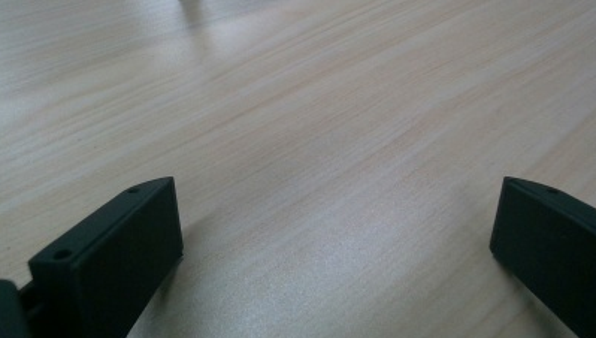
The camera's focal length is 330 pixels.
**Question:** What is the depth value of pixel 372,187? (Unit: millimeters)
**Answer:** It's about 147 mm away.

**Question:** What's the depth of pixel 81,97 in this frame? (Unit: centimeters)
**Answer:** It's roughly 19.2 cm from the lens.

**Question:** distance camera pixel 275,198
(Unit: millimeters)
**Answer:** I'd say 146 mm.

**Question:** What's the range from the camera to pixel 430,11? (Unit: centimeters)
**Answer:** Close to 24.3 cm.

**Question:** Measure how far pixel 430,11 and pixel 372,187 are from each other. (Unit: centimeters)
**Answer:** I get 17.4 cm.

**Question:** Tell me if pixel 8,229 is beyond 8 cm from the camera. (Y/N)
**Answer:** Y

